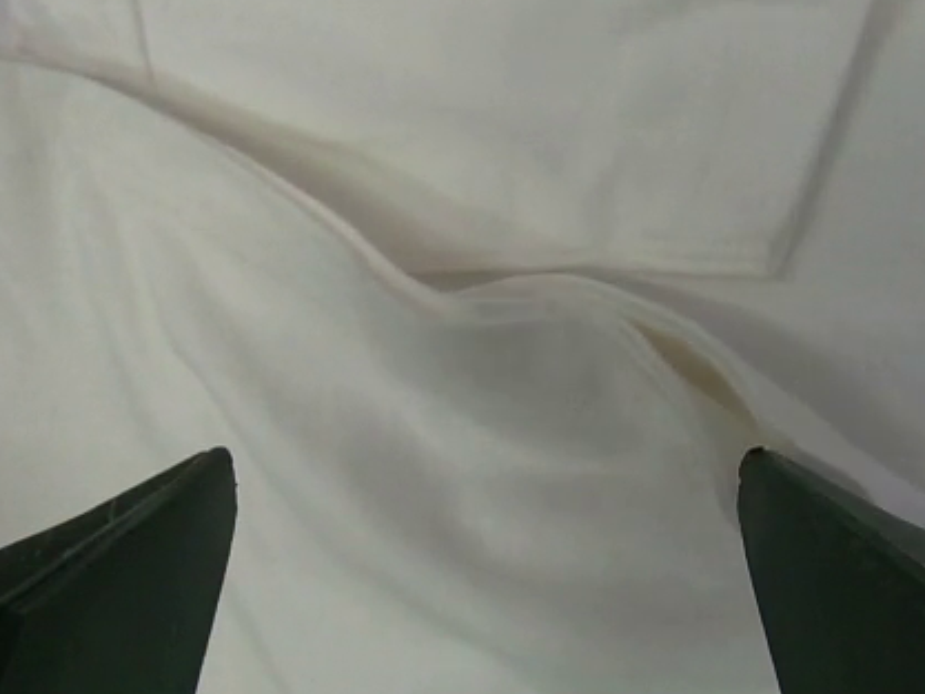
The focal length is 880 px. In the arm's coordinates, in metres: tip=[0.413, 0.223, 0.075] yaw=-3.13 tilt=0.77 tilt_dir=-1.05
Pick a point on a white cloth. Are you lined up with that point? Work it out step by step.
White cloth: pixel (535, 45)
Where the gripper would land if it went straight down: (598, 394)
Error right in the picture ≈ -0.015 m
Error up in the picture ≈ 0.077 m
Picture right, in the arm's axes = (cos(yaw), sin(yaw)) = (cos(-3.13), sin(-3.13)) = (-1.000, -0.012)
Picture up, in the arm's axes = (-sin(yaw), cos(yaw)) = (0.012, -1.000)
Move = error right · picture right + error up · picture up = -0.015 · (-1.000, -0.012) + 0.077 · (0.012, -1.000) = (0.016, -0.077) m
Target = tip + move = (0.413, 0.223) + (0.016, -0.077) = (0.429, 0.146) m
Distance to move = √(0.016² + (-0.077)²) = 0.079 m
Lined up (within 0.02 m)? 0.079 ≥ 0.02, so no
